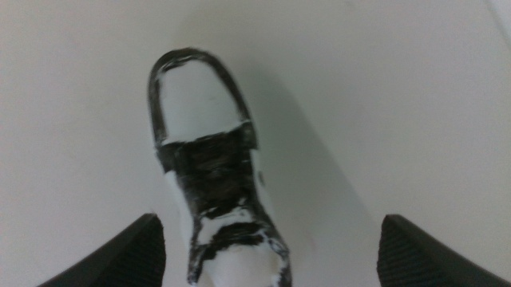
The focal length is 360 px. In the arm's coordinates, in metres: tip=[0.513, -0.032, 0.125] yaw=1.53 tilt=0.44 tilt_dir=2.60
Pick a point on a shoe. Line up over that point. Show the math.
Shoe: pixel (203, 126)
Where the gripper would land: (246, 219)
Error right in the picture ≈ -0.019 m
Error up in the picture ≈ 0.043 m
Picture right, in the arm's axes = (cos(yaw), sin(yaw)) = (cos(1.53), sin(1.53)) = (0.041, 0.999)
Picture up, in the arm's axes = (-sin(yaw), cos(yaw)) = (-0.999, 0.041)
Move = error right · picture right + error up · picture up = -0.019 · (0.041, 0.999) + 0.043 · (-0.999, 0.041) = (-0.044, -0.017) m
New position = tip + move = (0.513, -0.032) + (-0.044, -0.017) = (0.469, -0.049) m
Length of the move = √((-0.044)² + (-0.017)²) = 0.047 m
Already lined up (within 0.02 m)? 0.047 ≥ 0.02, so no
